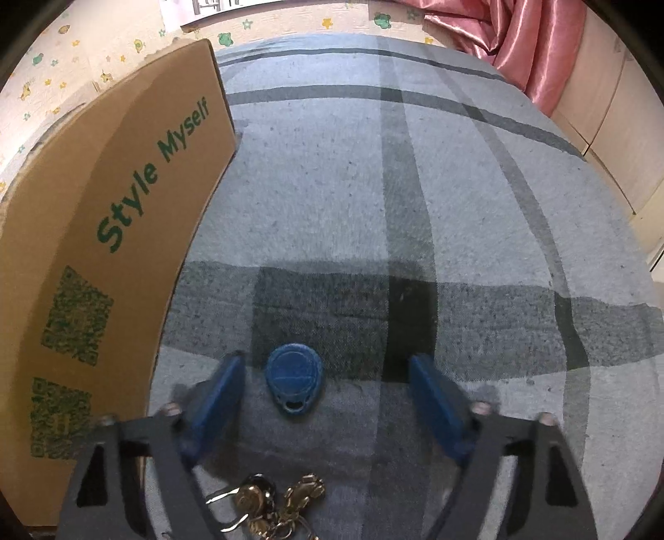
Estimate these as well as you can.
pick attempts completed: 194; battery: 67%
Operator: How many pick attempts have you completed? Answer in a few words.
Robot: 194 pick attempts
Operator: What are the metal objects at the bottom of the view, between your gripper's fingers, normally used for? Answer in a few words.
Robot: Opening locks
Operator: Please tell me whether the plaid bedspread at [415, 186] or the blue key fob at [296, 380] is farther from the camera.
Robot: The plaid bedspread.
Operator: Estimate the distance from the camera to the point at [235, 320]. In mm, please.
Robot: 124mm.
Operator: Estimate how far from the lens the point at [317, 265] is. In mm, please.
Robot: 136mm.
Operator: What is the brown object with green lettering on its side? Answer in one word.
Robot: Box
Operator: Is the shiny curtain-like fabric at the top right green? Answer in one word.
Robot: No
